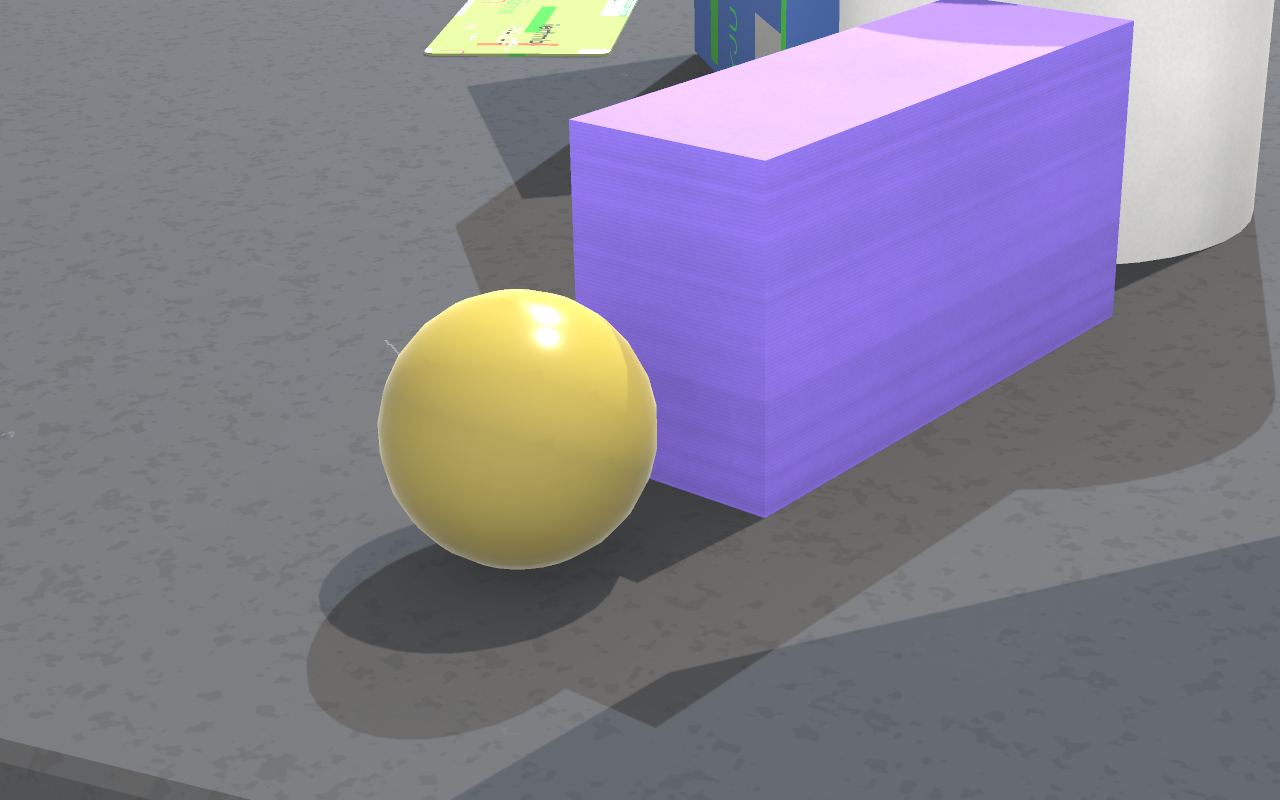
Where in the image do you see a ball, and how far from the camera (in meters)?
[517, 429], 0.271 meters

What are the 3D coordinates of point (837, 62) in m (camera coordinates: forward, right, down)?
(0.337, 0.033, -0.056)

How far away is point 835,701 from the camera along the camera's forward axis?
25.9 centimetres

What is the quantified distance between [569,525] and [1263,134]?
280 mm

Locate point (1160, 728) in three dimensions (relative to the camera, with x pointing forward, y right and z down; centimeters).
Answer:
(25.2, 6.4, 4.1)

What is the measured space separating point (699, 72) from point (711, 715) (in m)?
0.331

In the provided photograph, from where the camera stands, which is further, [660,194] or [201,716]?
[660,194]

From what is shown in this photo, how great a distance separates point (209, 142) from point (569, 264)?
0.442 feet

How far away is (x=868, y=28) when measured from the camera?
359mm

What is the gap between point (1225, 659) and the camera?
0.267m

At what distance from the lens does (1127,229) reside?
1.333 feet

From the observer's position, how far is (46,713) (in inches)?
10.27

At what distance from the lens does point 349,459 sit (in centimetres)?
33.1

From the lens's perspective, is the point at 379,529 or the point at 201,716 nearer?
the point at 201,716

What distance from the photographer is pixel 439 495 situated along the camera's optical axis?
27.6 cm

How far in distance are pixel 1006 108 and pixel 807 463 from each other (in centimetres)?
7.0

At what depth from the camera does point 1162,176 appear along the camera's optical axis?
0.404m

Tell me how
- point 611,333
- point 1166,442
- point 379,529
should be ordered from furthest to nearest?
point 1166,442, point 379,529, point 611,333
